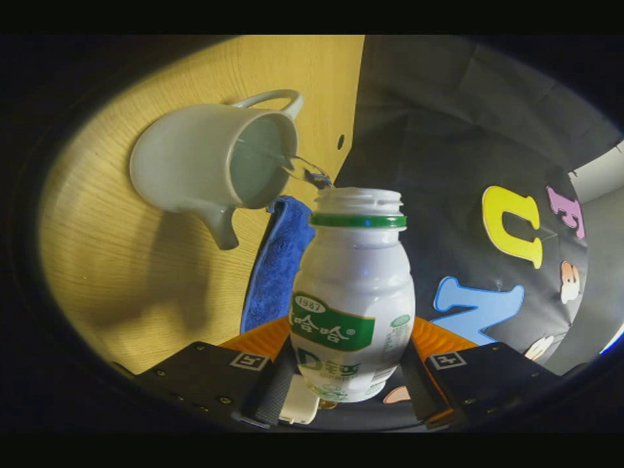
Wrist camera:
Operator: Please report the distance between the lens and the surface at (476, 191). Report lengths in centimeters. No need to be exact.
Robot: It's roughly 46cm from the lens.
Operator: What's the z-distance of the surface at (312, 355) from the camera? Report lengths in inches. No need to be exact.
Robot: 3in.
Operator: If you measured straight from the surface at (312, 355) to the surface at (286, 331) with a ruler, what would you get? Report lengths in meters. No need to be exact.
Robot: 0.03m
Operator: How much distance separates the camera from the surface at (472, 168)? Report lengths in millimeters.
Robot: The depth is 466mm.
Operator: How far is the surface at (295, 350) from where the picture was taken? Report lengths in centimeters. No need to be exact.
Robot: 9cm from the camera.
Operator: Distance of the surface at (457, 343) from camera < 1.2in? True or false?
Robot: False.
